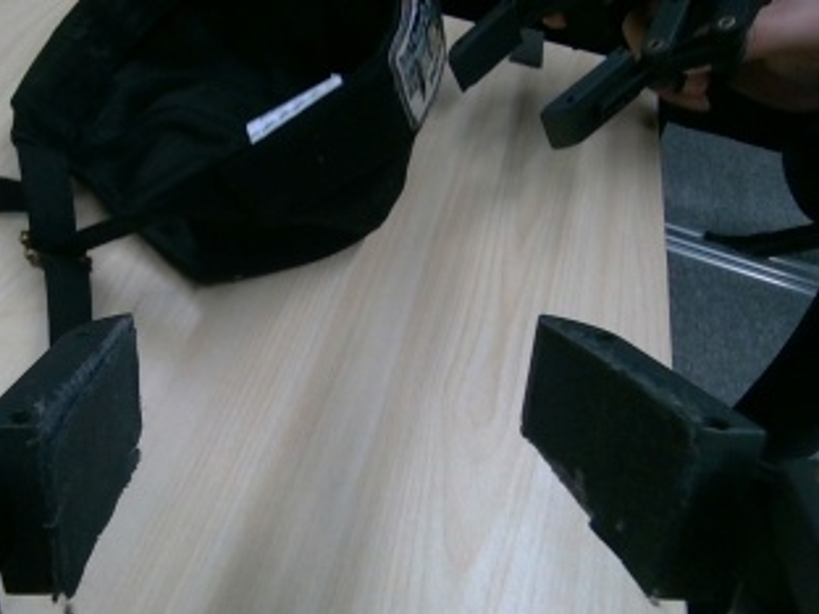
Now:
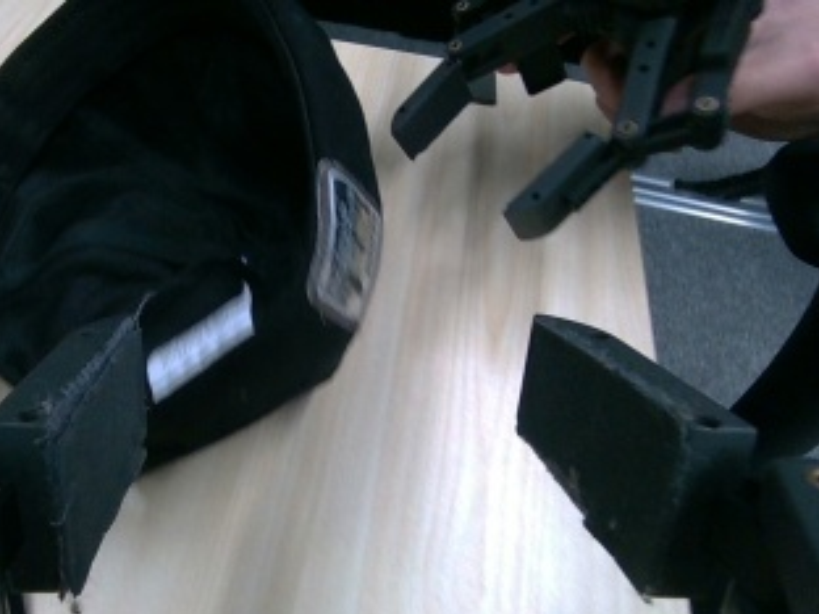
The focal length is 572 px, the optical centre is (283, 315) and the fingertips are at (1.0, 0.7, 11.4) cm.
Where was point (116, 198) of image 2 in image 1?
[203, 82]
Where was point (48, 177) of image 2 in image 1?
[141, 68]
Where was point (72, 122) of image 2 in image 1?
[173, 19]
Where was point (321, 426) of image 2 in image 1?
[362, 276]
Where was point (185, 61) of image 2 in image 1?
out of view
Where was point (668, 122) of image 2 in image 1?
[692, 42]
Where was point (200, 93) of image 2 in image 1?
[286, 5]
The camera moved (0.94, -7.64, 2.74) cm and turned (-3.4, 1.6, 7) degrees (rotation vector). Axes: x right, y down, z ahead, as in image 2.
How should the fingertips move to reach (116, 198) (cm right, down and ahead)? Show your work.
In image 1: (203, 82)
Lens distortion: small
Without the rotation = (203, 82) rotated by (3.4, -1.6, -7) degrees = (154, 53)
Shift in y = 53 - 198 = -145 px
Pixels from centre = 53 - 315 = -262 px
Depth = (focal length * move down - pixels from centre * move ahead) / shift = (572 * (-7.64) - (-262) * 2.74) / (-145) = (-4370.08 - (-717.88)) / (-145) = -3652.2 / (-145) = 25.2 cm
Right of the camera = (x - centre x) * depth / focal length = (116 - 283) * 25.2 / 572 = -7.4 cm
Down from the camera = (y - centre y) * depth / focal length = (198 - 315) * 25.2 / 572 = -5.2 cm
From the fingertips = (right, down, depth) - fingertips = (-7.4, -5.2, 25.2) - (1.0, 0.7, 11.4) = (-8.4, -5.9, 13.8) cm
Between the fingers? no
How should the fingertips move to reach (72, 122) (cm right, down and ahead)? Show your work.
In image 1: (173, 19)
Lens distortion: small
Without the rotation = (173, 19) rotated by (3.4, -1.6, -7) degrees = (114, -10)
Shift in y = -10 - 122 = -132 px
Pixels from centre = -10 - 315 = -325 px
Depth = (focal length * move down - pixels from centre * move ahead) / shift = (572 * (-7.64) - (-325) * 2.74) / (-132) = (-4370.08 - (-890.5)) / (-132) = -3479.58 / (-132) = 26.4 cm
Right of the camera = (x - centre x) * depth / focal length = (72 - 283) * 26.4 / 572 = -9.7 cm
Down from the camera = (y - centre y) * depth / focal length = (122 - 315) * 26.4 / 572 = -8.9 cm
From the fingertips = (right, down, depth) - fingertips = (-9.7, -8.9, 26.4) - (1.0, 0.7, 11.4) = (-10.7, -9.6, 15.0) cm
Between the fingers? no
